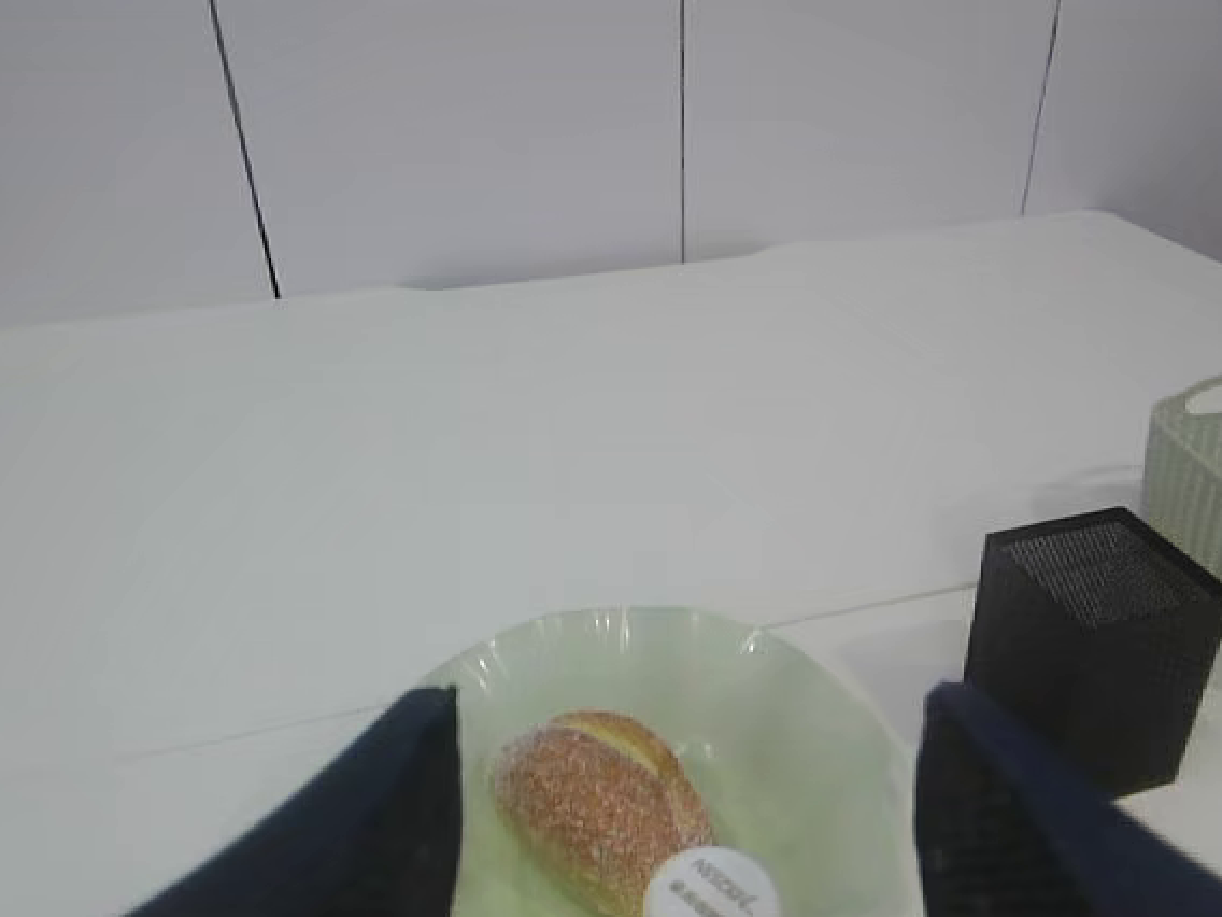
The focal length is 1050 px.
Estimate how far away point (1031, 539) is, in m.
0.47
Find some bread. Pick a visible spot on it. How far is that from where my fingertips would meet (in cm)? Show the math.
Where the fingertips would meet: pixel (688, 760), depth ≈ 12.0 cm
Bread: pixel (597, 797), depth ≈ 40.3 cm
Ahead = object depth - fingertip depth = 40.3 - 12.0 = 28.3 cm
Right of the fingertips ≈ -2.9 cm
Down from the fingertips ≈ 8.8 cm
Straight-line distance = √(ahead² + right² + down²) = √(28.3² + (-2.9)² + 8.8²) = 29.8 cm
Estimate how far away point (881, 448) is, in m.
0.75
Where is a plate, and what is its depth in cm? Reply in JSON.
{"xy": [799, 769], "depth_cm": 46.0}
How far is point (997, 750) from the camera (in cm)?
10.1
